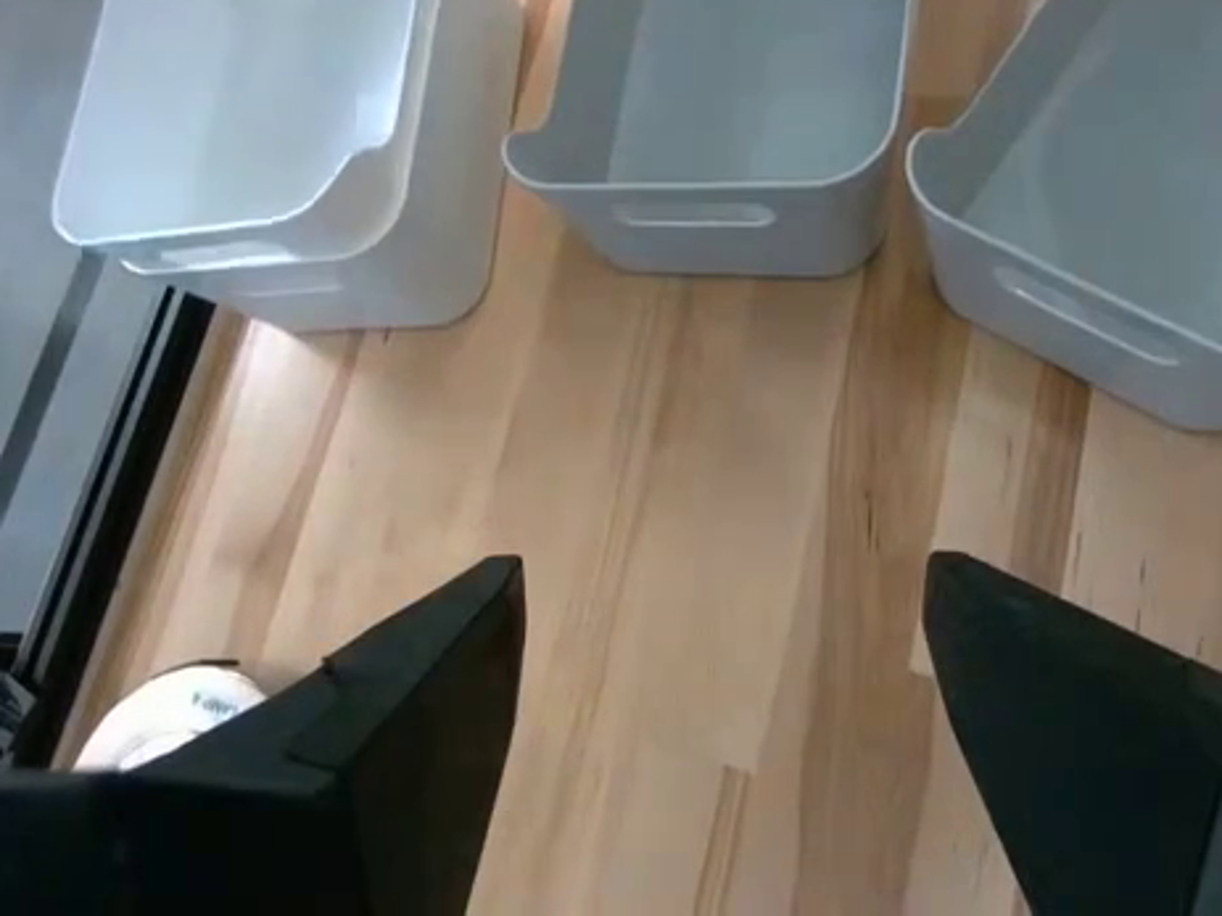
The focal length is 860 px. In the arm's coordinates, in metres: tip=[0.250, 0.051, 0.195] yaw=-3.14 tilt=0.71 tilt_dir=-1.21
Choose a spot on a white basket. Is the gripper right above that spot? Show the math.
White basket: at (708, 154)
Spot straight below the gripper: (864, 676)
Error right in the picture ≈ -0.050 m
Error up in the picture ≈ 0.222 m
Picture right, in the arm's axes = (cos(yaw), sin(yaw)) = (cos(-3.14), sin(-3.14)) = (-1.000, -0.002)
Picture up, in the arm's axes = (-sin(yaw), cos(yaw)) = (0.002, -1.000)
Move = error right · picture right + error up · picture up = -0.050 · (-1.000, -0.002) + 0.222 · (0.002, -1.000) = (0.050, -0.222) m
New position = tip + move = (0.250, 0.051) + (0.050, -0.222) = (0.300, -0.171) m
Distance to move = √(0.050² + (-0.222)²) = 0.228 m
Lined up (within 0.02 m)? 0.228 ≥ 0.02, so no
